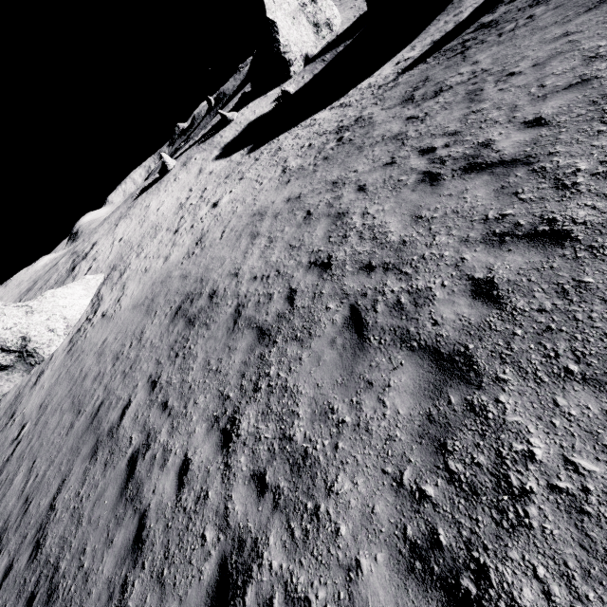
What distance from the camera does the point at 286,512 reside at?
3.83 m

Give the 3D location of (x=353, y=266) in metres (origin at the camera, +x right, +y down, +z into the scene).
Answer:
(1.04, -0.76, 6.34)

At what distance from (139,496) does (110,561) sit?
38.0 inches

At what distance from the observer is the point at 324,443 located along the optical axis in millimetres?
4121

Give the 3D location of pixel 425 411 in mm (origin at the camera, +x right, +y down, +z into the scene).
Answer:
(1425, 1259, 3549)

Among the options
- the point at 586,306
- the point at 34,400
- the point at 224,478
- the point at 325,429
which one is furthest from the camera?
the point at 34,400

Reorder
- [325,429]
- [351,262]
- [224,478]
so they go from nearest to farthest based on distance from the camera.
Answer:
[325,429] → [224,478] → [351,262]

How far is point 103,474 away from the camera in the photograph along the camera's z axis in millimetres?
7102

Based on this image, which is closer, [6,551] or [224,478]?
[224,478]

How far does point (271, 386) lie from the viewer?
554cm

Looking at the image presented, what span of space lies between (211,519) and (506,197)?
6756mm

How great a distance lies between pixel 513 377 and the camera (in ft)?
10.5

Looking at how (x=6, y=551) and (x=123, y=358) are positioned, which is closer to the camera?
(x=6, y=551)

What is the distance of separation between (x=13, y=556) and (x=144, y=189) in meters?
36.5

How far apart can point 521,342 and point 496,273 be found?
1.14 m

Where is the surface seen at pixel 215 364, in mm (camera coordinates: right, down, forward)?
(-2098, 1463, 7258)

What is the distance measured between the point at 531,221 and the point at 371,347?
113 inches

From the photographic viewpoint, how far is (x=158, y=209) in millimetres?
26391

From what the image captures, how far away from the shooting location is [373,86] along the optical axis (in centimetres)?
1955

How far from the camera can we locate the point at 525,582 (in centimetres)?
227

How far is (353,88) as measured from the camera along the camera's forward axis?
2352 cm

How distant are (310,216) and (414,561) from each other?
8735 mm

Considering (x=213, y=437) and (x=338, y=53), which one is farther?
(x=338, y=53)
